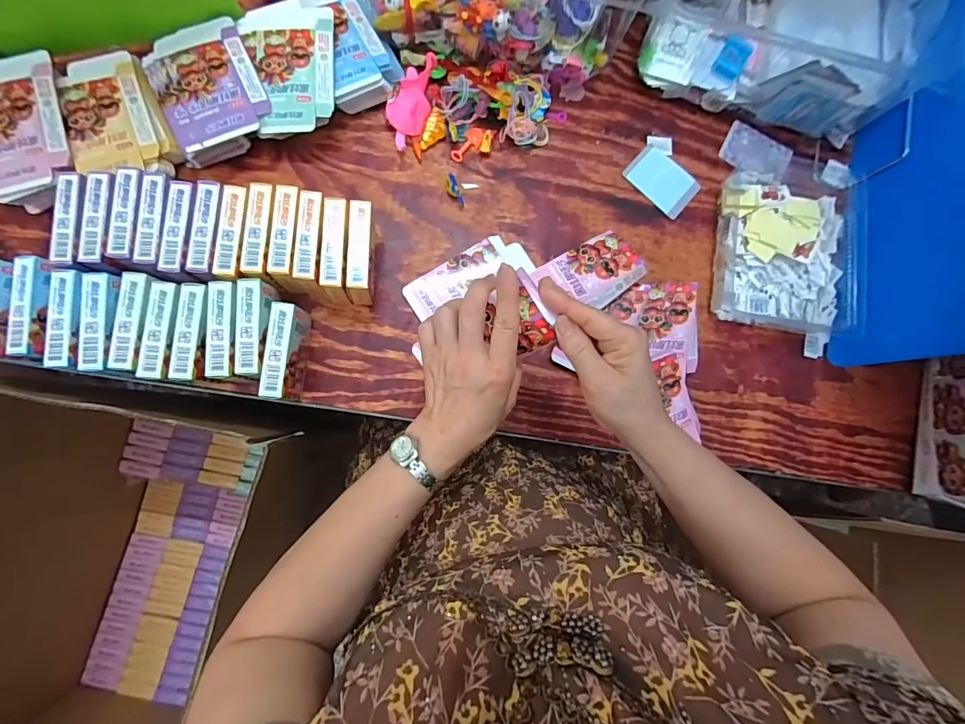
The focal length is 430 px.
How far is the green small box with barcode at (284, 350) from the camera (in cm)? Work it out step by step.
Edge pixels: (293, 303), (277, 399)
Physical span: about 9.9 cm
Span in the image = sqrt((293 - 277)^2 + (399 - 303)^2) = 97 px
Depth = focal length * physical span / span in the image = 430 * 9.9 / 97 = 43.9 cm
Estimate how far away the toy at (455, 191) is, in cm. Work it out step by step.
Edge pixels: (446, 178), (464, 203)
Physical span: about 3.7 cm
Span in the image = sqrt((464 - 446)^2 + (203 - 178)^2) = 31 px
Depth = focal length * physical span / span in the image = 430 * 3.7 / 31 = 51.3 cm
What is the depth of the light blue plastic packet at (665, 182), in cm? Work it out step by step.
Edge pixels: (635, 157), (688, 204)
Physical span: about 9.1 cm
Span in the image = sqrt((688 - 635)^2 + (204 - 157)^2) = 71 px
Depth = focal length * physical span / span in the image = 430 * 9.1 / 71 = 55.1 cm
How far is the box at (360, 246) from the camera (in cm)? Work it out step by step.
Edge pixels: (358, 199), (358, 305)
Physical span: about 11.3 cm
Span in the image = 305 - 199 = 106 px
Depth = focal length * physical span / span in the image = 430 * 11.3 / 106 = 45.8 cm
